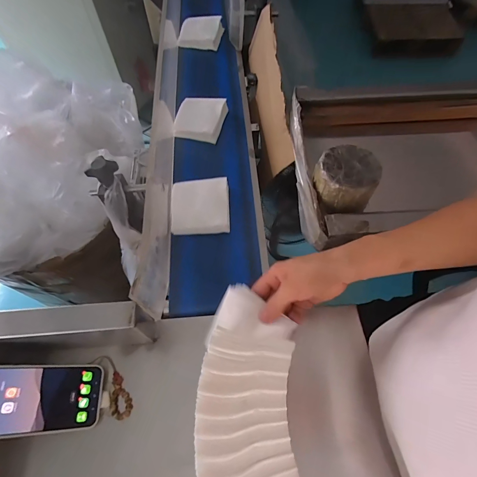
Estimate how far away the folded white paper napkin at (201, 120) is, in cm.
62.5
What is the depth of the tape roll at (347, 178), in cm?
45.7
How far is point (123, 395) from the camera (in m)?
0.40
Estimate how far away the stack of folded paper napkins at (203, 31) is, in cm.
78.4
